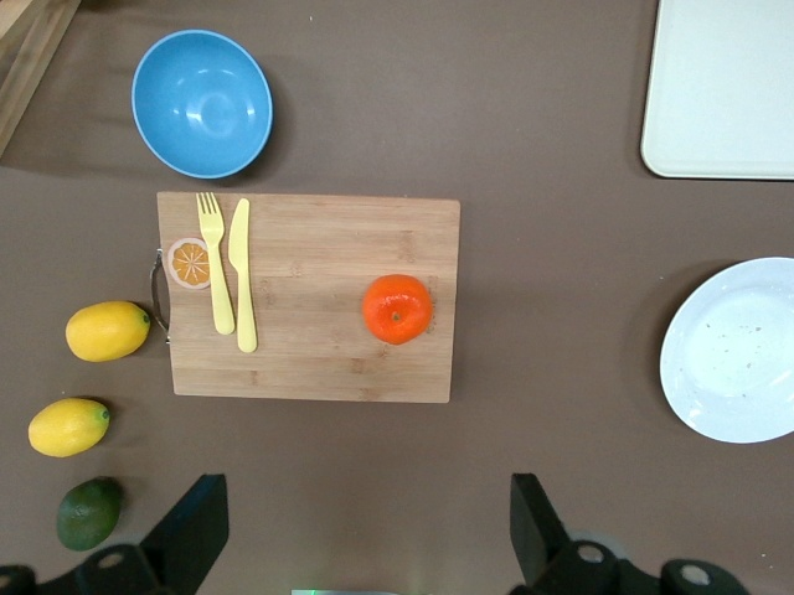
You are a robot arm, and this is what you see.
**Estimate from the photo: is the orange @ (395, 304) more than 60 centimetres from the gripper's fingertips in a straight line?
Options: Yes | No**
No

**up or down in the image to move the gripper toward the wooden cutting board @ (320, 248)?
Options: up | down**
up

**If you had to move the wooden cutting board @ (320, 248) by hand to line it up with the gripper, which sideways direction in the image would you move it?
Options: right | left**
right

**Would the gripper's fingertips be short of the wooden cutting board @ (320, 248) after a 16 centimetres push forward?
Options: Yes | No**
Yes

